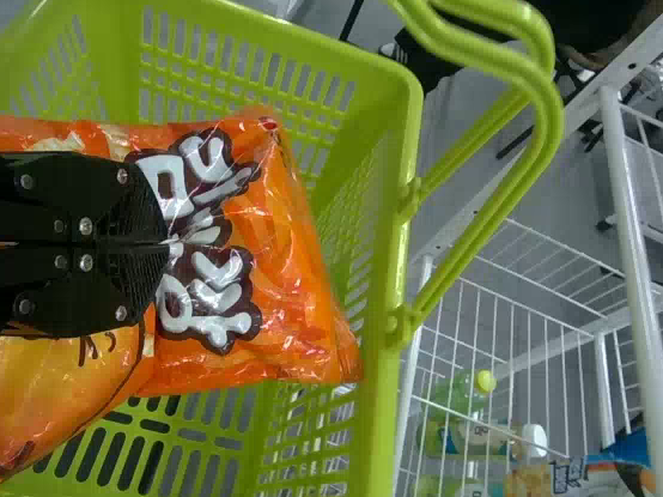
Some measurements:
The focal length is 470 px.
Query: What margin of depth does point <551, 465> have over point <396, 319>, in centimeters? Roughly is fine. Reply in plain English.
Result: Approximately 18 cm.
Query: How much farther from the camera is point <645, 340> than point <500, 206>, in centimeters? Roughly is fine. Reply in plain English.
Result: Looks like 4 cm.
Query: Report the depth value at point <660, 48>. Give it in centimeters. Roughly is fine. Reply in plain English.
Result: Roughly 33 cm from the viewpoint.
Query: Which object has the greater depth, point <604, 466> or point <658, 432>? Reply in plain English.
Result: That's point <604, 466>.
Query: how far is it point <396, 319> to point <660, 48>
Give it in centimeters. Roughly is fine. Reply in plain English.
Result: Around 27 cm.
